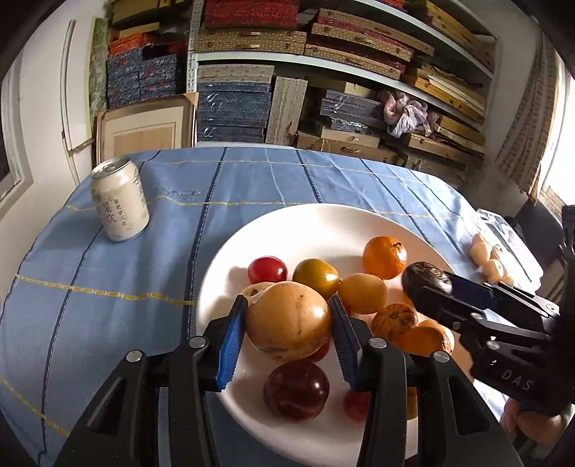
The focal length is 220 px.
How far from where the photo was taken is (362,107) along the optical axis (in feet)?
3.238

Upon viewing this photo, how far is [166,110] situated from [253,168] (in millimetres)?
879

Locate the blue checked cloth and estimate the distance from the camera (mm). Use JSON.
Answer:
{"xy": [108, 287], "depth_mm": 168}

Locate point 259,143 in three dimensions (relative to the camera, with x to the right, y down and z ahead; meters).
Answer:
(-0.162, -0.563, 1.128)

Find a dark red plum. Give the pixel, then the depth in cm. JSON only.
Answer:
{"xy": [297, 390], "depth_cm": 9.9}

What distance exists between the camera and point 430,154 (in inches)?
41.83

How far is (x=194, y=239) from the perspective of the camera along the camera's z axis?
9.25 inches

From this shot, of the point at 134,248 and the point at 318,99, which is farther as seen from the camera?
the point at 318,99

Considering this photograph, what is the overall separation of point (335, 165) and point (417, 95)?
40.27 inches

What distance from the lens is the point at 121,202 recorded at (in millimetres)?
184

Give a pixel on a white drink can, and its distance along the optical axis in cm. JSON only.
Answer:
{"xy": [119, 199], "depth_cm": 18.1}

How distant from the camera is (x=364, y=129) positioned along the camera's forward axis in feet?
3.467

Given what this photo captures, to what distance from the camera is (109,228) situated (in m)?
0.194

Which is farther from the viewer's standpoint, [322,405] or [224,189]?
[224,189]

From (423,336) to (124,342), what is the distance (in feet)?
0.739

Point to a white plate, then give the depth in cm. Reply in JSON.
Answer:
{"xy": [273, 230], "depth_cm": 21.9}

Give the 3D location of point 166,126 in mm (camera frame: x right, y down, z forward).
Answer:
(-616, -596, 872)

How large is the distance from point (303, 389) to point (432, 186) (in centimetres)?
57.8

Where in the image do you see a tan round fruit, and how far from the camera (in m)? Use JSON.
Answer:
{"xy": [288, 320], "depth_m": 0.095}

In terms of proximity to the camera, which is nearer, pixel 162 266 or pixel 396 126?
pixel 162 266

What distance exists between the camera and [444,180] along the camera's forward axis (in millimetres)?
1184

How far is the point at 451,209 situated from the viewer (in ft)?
1.311
